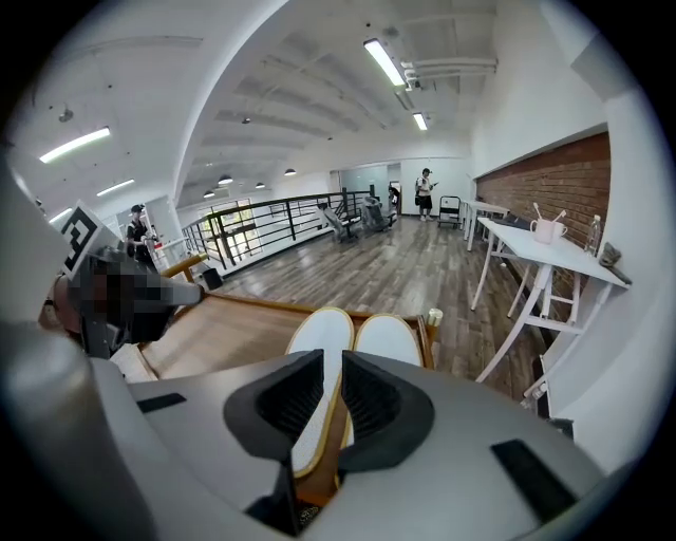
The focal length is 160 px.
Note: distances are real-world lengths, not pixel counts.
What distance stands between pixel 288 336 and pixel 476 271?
2.28 metres

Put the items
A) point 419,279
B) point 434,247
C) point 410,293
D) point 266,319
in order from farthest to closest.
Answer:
point 434,247
point 419,279
point 410,293
point 266,319

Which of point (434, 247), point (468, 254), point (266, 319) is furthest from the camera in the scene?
point (434, 247)

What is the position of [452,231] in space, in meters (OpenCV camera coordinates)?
(2.831, -1.001, 3.225)

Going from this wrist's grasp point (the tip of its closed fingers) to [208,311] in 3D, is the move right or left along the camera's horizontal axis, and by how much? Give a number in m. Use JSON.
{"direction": "left", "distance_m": 0.355}

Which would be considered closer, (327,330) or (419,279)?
(327,330)

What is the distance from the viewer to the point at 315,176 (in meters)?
4.82

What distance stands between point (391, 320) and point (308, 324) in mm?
156

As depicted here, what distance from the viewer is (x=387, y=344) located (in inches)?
8.69

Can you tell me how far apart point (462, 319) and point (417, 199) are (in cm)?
445.5

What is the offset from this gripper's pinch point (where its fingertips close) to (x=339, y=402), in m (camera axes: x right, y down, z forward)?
(0.014, 0.114, 0.067)

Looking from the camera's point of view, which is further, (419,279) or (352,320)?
(419,279)

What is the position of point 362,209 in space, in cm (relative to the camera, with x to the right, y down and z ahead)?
(66.2, -149.1, 351.8)

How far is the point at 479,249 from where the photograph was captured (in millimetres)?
2153

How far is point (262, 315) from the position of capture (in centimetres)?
35.1

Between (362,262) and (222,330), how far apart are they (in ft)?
6.55

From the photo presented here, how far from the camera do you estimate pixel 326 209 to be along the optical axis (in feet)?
9.86

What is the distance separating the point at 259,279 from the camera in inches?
81.67

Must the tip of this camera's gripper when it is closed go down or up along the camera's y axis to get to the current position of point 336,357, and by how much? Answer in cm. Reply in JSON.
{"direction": "down", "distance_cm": 8.1}

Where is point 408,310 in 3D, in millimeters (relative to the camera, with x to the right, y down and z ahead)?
(614, 304, 1233)

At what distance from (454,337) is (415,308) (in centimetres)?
39.7

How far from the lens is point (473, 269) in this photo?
1623 millimetres

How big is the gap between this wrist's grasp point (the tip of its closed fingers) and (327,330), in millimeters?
185

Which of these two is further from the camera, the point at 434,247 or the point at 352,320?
the point at 434,247

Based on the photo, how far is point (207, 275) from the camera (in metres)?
1.87

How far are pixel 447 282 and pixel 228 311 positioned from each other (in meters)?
1.86

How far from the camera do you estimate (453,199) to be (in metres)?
3.44
